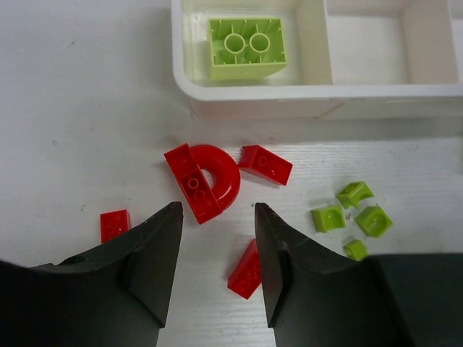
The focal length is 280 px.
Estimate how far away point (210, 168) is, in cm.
18.1
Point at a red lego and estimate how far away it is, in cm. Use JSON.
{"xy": [114, 223], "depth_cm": 16.9}
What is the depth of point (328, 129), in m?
0.207
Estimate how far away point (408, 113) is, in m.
0.196
